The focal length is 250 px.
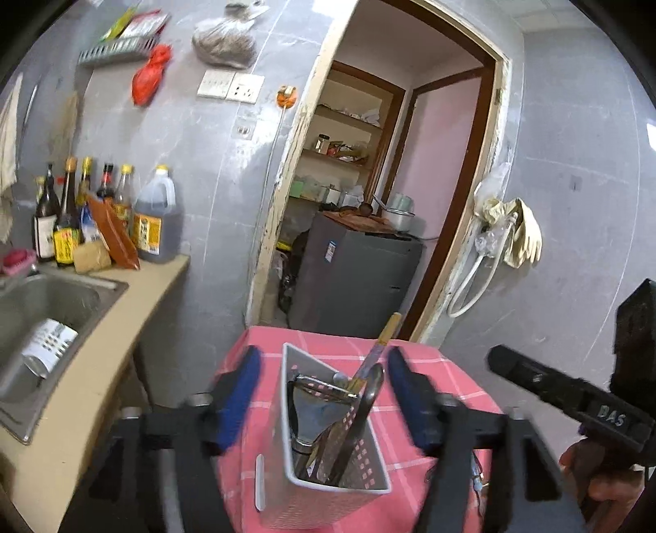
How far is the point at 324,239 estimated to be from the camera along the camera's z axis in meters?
1.356

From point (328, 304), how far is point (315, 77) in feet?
3.343

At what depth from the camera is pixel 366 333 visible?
56.68 inches

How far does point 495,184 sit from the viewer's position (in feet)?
2.440

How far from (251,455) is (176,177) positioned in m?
0.673

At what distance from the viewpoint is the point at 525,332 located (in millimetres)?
666

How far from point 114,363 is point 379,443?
15.77 inches

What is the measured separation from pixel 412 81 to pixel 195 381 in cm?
255.1

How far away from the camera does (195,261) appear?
677 mm

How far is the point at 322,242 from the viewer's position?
136.4 centimetres

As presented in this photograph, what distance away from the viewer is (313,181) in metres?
1.933

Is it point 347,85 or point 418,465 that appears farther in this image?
point 347,85

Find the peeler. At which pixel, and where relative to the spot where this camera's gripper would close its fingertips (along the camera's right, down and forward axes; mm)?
(317, 403), offset (-5, 68, 74)

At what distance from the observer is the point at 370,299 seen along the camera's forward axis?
52.83 inches

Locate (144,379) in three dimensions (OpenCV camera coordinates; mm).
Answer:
(-737, 383, 790)

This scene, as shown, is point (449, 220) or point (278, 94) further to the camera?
point (449, 220)

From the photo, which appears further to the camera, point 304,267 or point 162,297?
point 304,267

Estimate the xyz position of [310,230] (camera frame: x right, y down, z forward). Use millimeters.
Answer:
(-88, -346, 1566)

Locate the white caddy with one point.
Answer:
(328, 483)
